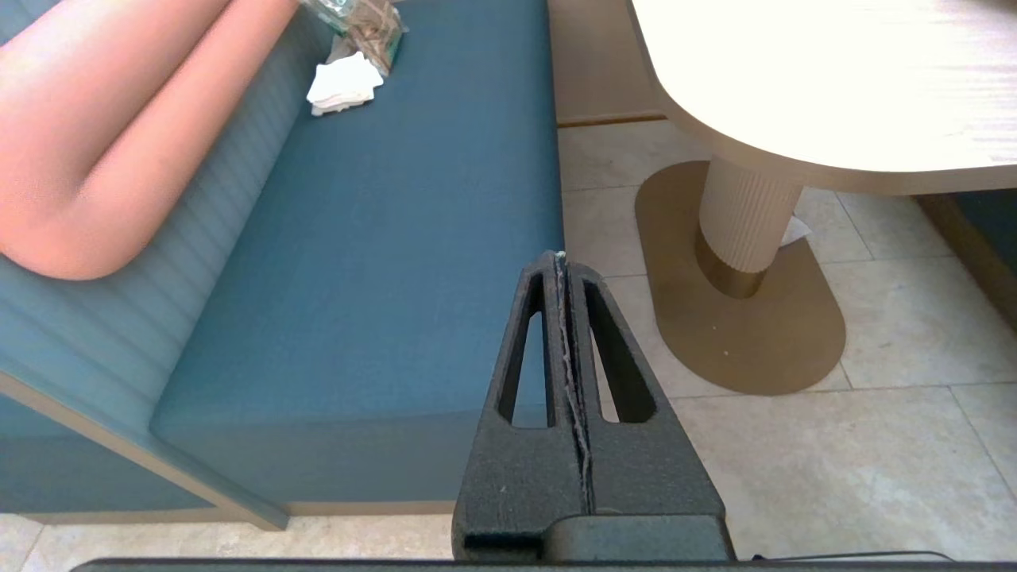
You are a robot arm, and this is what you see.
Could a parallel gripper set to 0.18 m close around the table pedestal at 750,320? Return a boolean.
False
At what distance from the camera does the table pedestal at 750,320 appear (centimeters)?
Roughly 113.3 cm
